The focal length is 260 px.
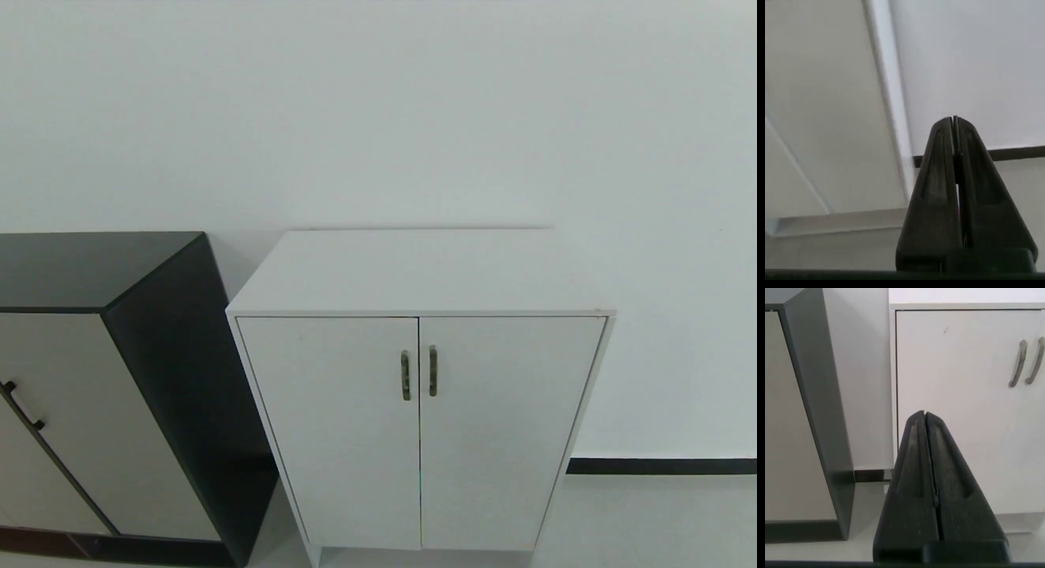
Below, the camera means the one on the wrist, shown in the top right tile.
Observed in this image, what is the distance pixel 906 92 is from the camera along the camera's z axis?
0.891 metres

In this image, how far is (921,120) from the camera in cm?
98.5

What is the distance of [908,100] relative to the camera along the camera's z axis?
3.015 ft

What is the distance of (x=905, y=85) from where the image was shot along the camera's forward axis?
87.4cm
